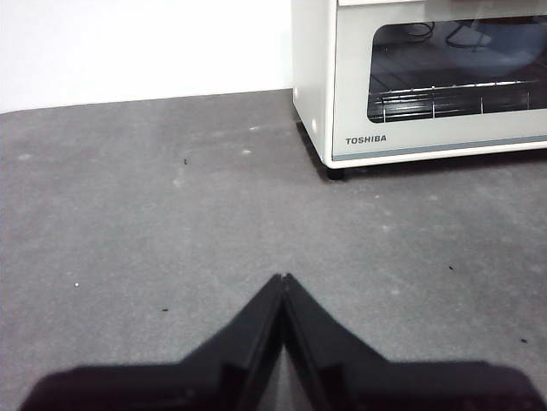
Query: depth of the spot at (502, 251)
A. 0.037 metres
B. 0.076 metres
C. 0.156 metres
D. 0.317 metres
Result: D
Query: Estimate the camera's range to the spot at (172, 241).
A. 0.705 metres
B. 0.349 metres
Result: B
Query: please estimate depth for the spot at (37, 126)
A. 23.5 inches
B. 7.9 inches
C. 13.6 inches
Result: A
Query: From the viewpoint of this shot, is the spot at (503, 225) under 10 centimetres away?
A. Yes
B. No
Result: B
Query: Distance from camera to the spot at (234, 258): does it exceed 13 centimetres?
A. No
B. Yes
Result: B
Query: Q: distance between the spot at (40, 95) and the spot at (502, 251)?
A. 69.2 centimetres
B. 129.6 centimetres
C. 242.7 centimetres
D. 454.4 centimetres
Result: A
